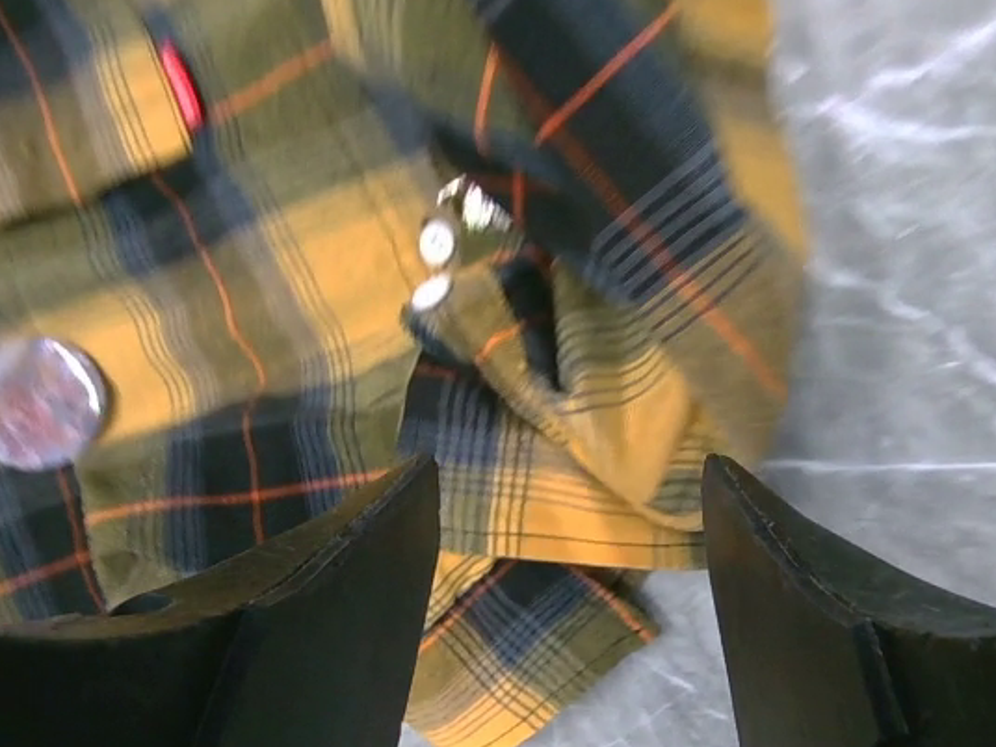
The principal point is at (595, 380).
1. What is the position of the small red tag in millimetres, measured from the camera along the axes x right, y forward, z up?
-127, 223, 92
